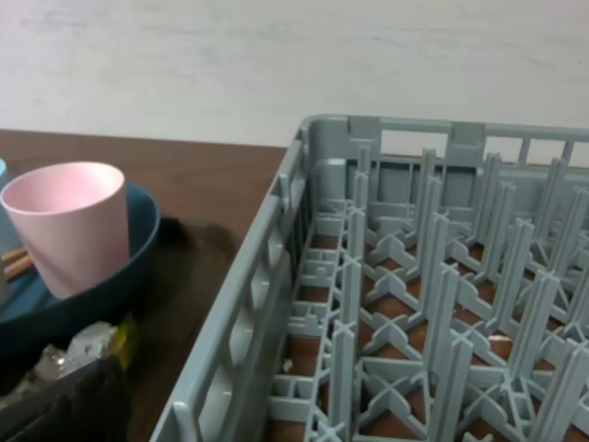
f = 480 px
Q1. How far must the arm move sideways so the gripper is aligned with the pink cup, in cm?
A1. 18.0cm to the left

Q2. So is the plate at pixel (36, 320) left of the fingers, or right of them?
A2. left

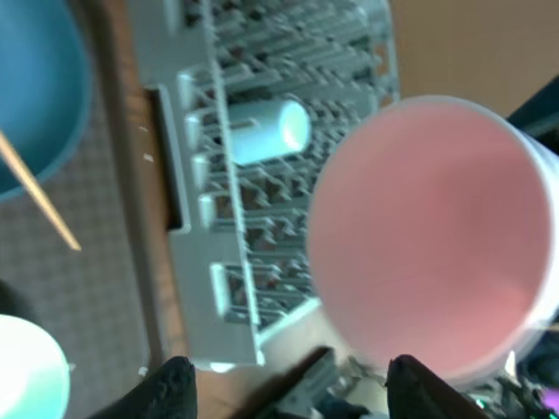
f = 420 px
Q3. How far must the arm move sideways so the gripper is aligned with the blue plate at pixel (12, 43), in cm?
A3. 21.1cm to the left

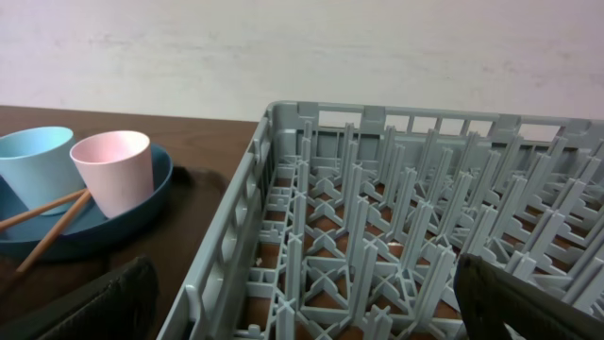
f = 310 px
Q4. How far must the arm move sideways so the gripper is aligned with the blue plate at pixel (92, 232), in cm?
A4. 19.0cm to the left

